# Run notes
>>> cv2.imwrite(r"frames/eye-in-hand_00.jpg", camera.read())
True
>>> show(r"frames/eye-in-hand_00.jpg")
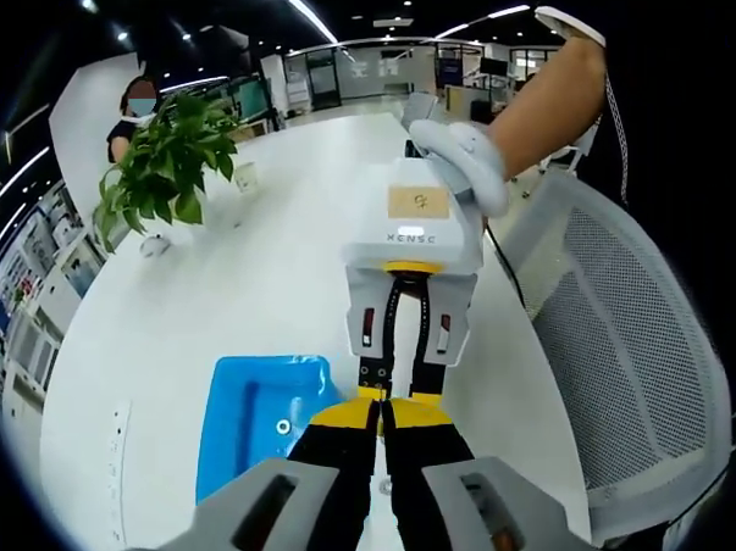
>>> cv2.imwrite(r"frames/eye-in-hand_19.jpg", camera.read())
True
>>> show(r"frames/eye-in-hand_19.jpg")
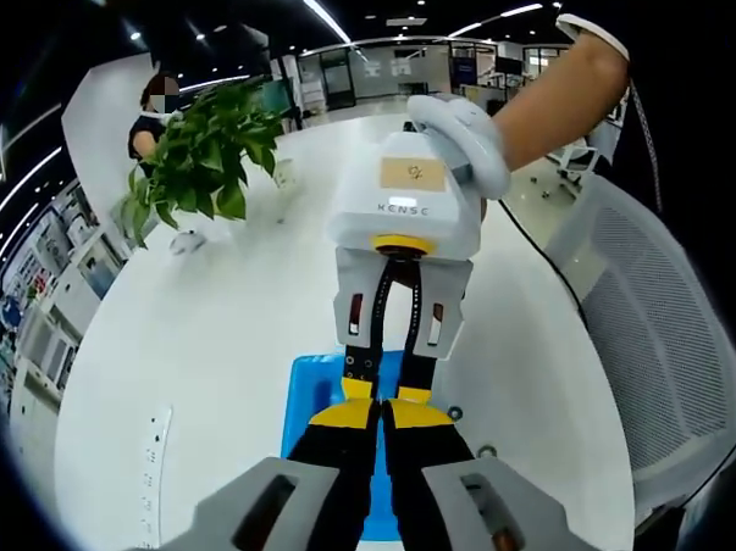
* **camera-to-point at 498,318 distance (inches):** 11.3
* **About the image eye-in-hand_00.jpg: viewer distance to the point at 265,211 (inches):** 21.4
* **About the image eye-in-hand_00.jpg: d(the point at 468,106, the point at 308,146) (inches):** 174.7
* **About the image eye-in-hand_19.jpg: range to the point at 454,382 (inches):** 9.5
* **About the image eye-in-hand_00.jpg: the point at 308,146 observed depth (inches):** 36.0
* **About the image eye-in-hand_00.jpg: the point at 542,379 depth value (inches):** 8.4
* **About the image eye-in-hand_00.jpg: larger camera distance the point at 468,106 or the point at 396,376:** point at 468,106
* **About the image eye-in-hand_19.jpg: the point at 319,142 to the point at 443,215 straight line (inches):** 44.8
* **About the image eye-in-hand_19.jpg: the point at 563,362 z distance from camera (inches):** 8.8
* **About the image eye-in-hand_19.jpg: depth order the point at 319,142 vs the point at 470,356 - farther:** point at 319,142
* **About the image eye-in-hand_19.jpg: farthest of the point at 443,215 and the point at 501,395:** point at 501,395
